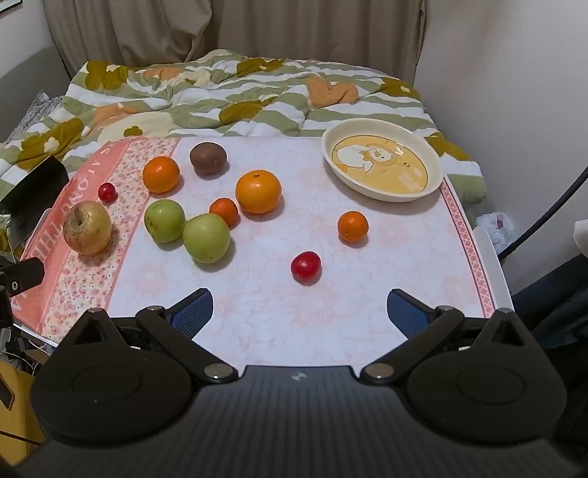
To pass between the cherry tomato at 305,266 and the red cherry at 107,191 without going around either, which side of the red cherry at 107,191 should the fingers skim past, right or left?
Right
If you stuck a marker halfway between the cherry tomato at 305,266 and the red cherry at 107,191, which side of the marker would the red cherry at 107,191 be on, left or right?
Left
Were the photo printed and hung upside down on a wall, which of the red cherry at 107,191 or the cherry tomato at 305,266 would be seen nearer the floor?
The red cherry
